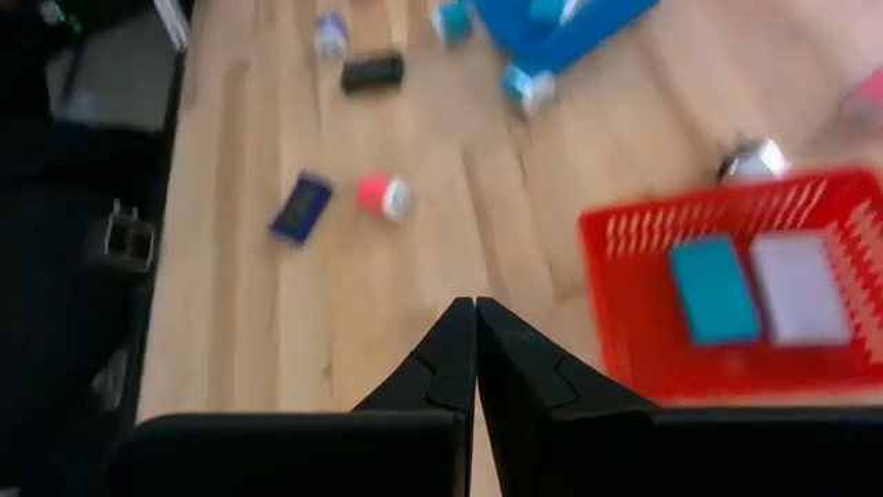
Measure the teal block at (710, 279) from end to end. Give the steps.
Physical size ≈ 6.3 cm
Endpoints: (698, 239), (730, 342)
Apparent size = √((730 − 698)² + (342 − 239)²) = 108 px
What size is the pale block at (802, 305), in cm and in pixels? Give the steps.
Physical size ≈ 6.4 cm
Endpoints: (784, 233), (813, 345)
Apparent size = √((813 − 784)² + (345 − 233)²) = 116 px
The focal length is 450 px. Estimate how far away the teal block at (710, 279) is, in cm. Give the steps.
Depth = focal length × physical size ÷ apparent size = 450 × 6.3 ÷ 108 = 26.2 cm
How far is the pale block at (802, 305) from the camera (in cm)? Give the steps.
Depth = focal length × physical size ÷ apparent size = 450 × 6.4 ÷ 116 = 24.8 cm
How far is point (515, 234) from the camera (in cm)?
33.9
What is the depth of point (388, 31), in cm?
46.9
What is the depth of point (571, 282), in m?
0.312
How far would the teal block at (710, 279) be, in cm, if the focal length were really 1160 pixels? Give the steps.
Depth = focal length × physical size ÷ apparent size = 1160 × 6.3 ÷ 108 = 67.7 cm
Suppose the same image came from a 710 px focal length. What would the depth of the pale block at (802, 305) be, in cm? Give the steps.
Depth = focal length × physical size ÷ apparent size = 710 × 6.4 ÷ 116 = 39.2 cm
